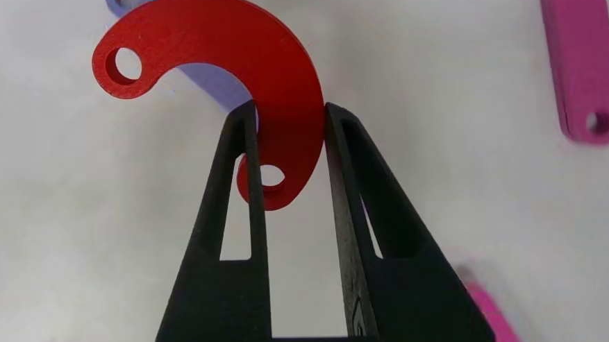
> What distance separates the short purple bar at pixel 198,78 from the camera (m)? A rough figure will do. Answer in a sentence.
I'd say 0.17 m.
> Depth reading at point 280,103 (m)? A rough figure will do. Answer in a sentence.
It's 0.13 m away.
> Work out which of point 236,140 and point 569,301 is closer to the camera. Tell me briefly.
Point 236,140.
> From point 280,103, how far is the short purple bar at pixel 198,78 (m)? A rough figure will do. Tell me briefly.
Best guess: 0.06 m.
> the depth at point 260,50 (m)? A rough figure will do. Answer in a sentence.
Its depth is about 0.12 m.
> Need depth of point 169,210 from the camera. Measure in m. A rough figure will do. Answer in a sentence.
The camera is 0.17 m from point 169,210.
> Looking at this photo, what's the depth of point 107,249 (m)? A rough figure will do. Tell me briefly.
Depth: 0.17 m.
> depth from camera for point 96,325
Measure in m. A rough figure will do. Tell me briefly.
Looks like 0.18 m.
